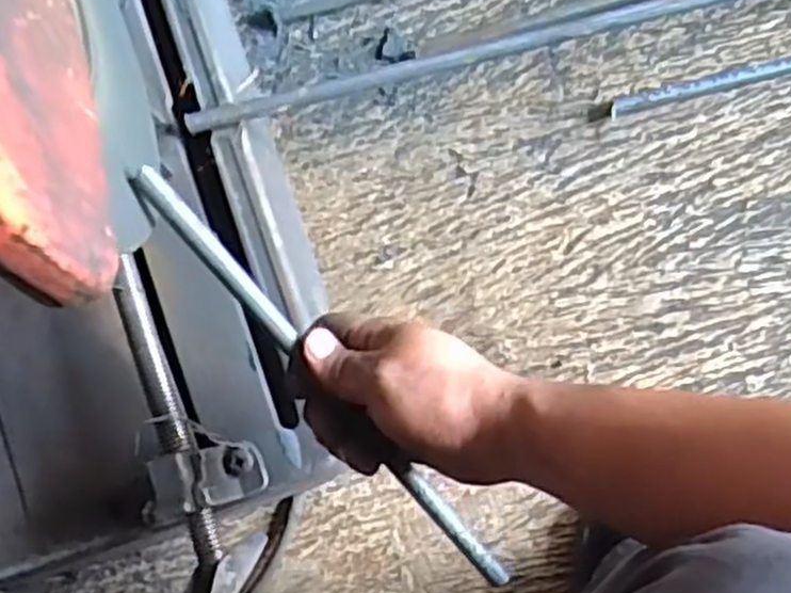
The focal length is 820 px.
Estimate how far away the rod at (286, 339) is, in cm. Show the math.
Edge pixels: (138, 170), (508, 582)
Real size ≈ 29.0 cm
Size in pixels = √((508 − 138)² + (582 − 170)²) = 554 px
Distance = focal length × real size ÷ size in pixels = 820 × 29.0 ÷ 554 = 42.9 cm
